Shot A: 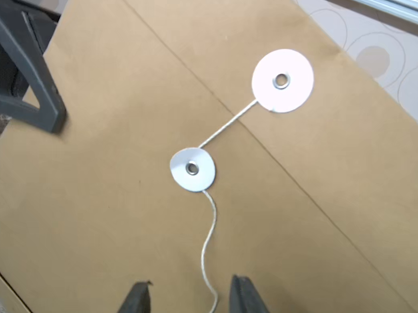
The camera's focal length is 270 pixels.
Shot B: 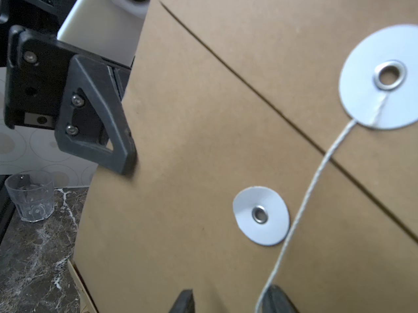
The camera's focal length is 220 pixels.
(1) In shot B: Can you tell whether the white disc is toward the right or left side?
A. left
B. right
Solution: B
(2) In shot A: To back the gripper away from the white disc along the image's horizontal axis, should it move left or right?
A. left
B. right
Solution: A
